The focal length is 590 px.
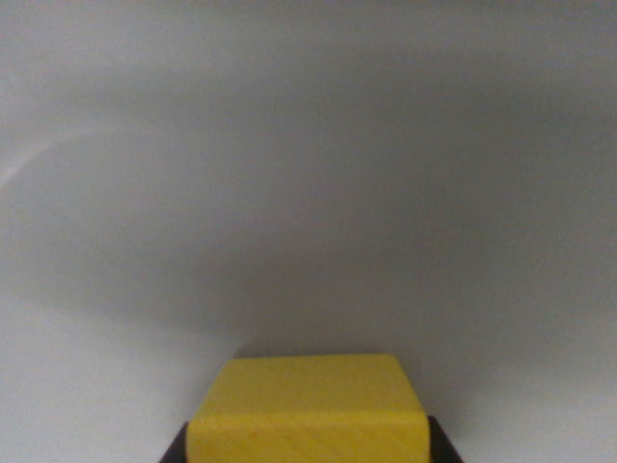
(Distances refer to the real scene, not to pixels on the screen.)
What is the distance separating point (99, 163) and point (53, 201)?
0.60 inches

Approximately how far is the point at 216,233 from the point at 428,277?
0.055 m

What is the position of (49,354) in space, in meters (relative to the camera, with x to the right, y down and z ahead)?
(-0.067, 0.030, 0.152)

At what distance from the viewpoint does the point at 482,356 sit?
151 mm

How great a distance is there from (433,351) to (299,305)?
36 mm

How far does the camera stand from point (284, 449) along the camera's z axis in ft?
0.357

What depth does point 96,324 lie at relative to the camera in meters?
0.151

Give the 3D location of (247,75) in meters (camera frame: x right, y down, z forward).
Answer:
(-0.016, -0.040, 0.146)

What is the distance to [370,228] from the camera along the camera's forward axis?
0.149m

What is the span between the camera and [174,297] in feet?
0.494

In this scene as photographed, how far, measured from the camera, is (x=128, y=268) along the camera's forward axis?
5.91 inches

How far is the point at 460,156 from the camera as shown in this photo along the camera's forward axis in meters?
0.147

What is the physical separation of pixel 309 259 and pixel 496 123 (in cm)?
5.7

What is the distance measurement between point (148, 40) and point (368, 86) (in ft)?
0.181

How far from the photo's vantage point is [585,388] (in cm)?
15.1

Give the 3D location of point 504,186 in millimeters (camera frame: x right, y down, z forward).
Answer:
(48, -13, 148)

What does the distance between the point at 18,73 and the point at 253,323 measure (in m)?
0.085

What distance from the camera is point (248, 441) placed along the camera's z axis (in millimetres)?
109
